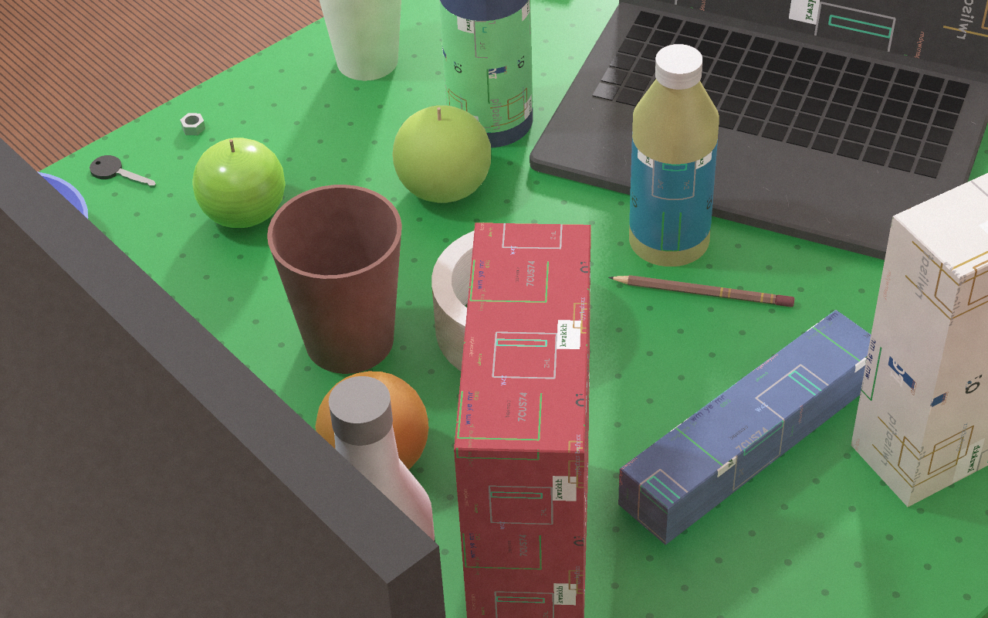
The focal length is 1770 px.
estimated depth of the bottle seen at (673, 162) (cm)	117
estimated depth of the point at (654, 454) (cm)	108
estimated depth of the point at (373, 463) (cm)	87
